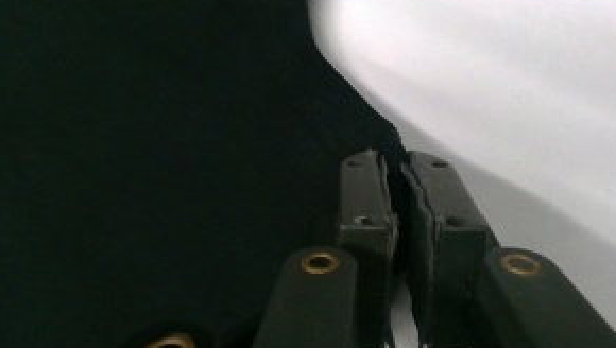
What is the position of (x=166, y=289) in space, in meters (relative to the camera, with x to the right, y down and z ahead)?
(-0.030, 0.025, 0.104)

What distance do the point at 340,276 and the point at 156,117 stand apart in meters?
0.09

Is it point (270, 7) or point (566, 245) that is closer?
point (566, 245)

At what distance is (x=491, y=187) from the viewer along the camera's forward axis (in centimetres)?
11.4

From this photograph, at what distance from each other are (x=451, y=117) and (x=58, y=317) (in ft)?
0.36

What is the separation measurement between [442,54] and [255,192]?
0.227 ft

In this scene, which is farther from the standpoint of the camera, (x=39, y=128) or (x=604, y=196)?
(x=39, y=128)

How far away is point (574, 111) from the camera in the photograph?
4.50 inches

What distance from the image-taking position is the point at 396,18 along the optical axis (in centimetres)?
14.2

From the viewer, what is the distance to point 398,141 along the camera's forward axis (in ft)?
0.39

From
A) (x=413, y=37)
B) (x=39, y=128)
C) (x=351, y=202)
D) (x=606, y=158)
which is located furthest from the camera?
(x=39, y=128)

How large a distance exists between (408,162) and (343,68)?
1.78 inches

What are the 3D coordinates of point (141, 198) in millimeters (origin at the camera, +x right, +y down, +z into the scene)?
(-42, 6, 122)

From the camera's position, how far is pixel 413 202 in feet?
0.29

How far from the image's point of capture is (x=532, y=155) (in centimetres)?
11.4

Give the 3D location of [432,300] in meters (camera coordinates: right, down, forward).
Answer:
(0.021, 0.021, 0.076)

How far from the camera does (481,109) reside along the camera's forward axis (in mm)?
123

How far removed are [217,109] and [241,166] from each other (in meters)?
0.02

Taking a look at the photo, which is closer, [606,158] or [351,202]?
[351,202]

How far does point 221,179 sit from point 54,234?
0.165 feet

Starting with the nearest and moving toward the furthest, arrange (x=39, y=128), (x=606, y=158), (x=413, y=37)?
(x=606, y=158), (x=413, y=37), (x=39, y=128)

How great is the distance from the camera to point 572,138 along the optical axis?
11.2cm

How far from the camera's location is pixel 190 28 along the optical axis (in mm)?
156
